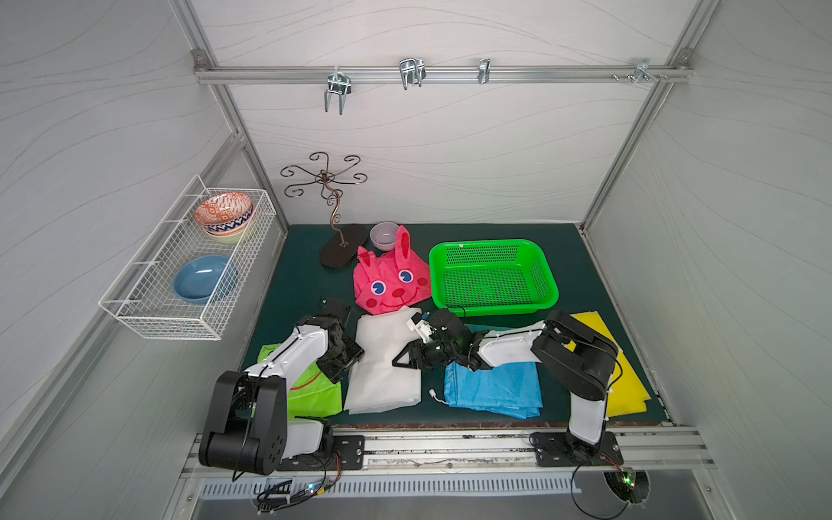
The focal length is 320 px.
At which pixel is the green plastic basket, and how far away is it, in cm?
(492, 275), 108.8 cm
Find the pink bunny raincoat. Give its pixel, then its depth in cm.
(386, 279), 105.4 cm
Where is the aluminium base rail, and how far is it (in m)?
(392, 453), 0.768 m
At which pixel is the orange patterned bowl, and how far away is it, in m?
(218, 214), 0.744 m
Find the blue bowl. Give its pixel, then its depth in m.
(204, 279), 0.677 m
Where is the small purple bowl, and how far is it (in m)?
(382, 232), 1.145 m
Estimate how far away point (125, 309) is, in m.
0.56
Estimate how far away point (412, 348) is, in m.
0.79
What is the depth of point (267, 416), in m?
0.42
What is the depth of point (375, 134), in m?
0.98
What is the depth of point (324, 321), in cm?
65.0
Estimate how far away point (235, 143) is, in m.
0.90
